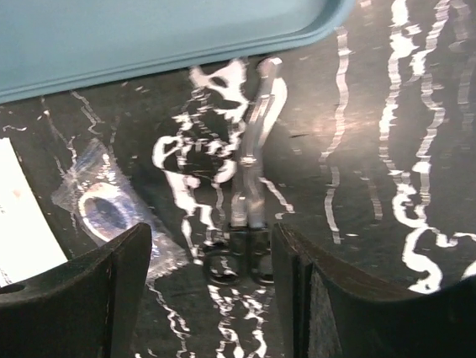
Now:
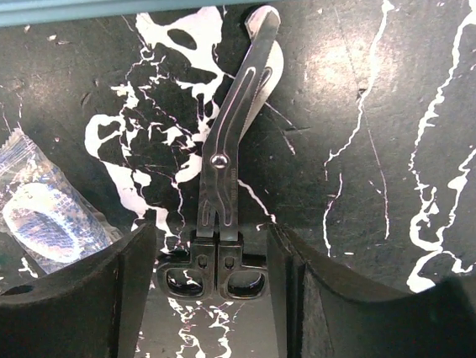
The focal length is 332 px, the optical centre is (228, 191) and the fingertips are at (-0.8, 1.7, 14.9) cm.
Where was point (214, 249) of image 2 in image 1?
[246, 237]
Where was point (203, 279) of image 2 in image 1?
[239, 266]
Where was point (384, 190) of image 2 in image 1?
[368, 178]
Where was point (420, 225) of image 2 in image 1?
[404, 205]
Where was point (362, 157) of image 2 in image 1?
[347, 153]
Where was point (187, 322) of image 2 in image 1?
[226, 314]
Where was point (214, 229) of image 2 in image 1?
[245, 219]
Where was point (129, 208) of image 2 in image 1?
[182, 207]
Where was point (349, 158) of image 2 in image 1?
[338, 155]
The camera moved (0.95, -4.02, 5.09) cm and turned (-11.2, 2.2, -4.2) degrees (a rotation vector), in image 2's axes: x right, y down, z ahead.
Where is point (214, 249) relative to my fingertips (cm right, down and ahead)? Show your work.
Match in image 1: (246, 237)
Lens distortion: small
With the camera's turn undone = (246, 237) rotated by (11.2, -2.2, 4.2) degrees = (232, 173)
Shift in y = 173 − 249 = -76 px
Pixels from centre = 173 − 191 = -18 px
Depth = (focal length × move down − pixels from centre × move ahead) ÷ shift = (332 × (-4.02) − (-18) × 5.09) ÷ (-76) = (-1334.64 − (-91.62)) ÷ (-76) = -1243.02 ÷ (-76) = 16.4 cm
Right of the camera = (x − centre x) × depth ÷ focal length = (214 − 228) × 16.4 ÷ 332 = -0.7 cm
Down from the camera = (y − centre y) × depth ÷ focal length = (249 − 191) × 16.4 ÷ 332 = 2.9 cm
From the fingertips = (right, down, depth) − fingertips = (-0.7, 2.9, 16.4) − (-0.8, 1.7, 14.9) = (0.1, 1.2, 1.5) cm
Would closing now pinch that exact spot? no
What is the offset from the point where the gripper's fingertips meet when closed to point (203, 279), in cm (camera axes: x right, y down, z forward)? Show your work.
Match in image 1: (239, 266)
Lens distortion: small
With the camera's turn undone = (239, 266) rotated by (11.2, -2.2, 4.2) degrees = (223, 200)
Shift in y = 200 − 279 = -79 px
Pixels from centre = 200 − 191 = 9 px
Depth = (focal length × move down − pixels from centre × move ahead) ÷ shift = (332 × (-4.02) − 9 × 5.09) ÷ (-79) = (-1334.64 − 45.81) ÷ (-79) = -1380.45 ÷ (-79) = 17.5 cm
Right of the camera = (x − centre x) × depth ÷ focal length = (203 − 228) × 17.5 ÷ 332 = -1.3 cm
Down from the camera = (y − centre y) × depth ÷ focal length = (279 − 191) × 17.5 ÷ 332 = 4.6 cm
From the fingertips = (right, down, depth) − fingertips = (-1.3, 4.6, 17.5) − (-0.8, 1.7, 14.9) = (-0.5, 2.9, 2.6) cm
Would closing now pinch that exact spot? no
